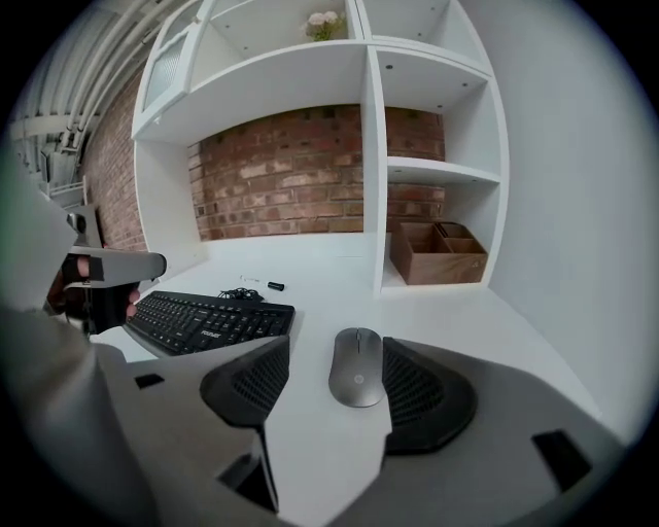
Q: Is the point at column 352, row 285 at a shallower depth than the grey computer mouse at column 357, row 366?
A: no
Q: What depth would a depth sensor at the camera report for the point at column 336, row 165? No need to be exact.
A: It's about 49 centimeters away.
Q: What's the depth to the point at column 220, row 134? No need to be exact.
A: The camera is 46 centimeters from the point at column 220, row 134.
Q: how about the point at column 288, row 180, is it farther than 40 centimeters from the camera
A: yes
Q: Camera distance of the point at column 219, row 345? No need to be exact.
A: The camera is 17 centimeters from the point at column 219, row 345.
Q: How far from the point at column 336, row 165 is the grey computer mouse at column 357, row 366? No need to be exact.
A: The distance is about 57 centimeters.
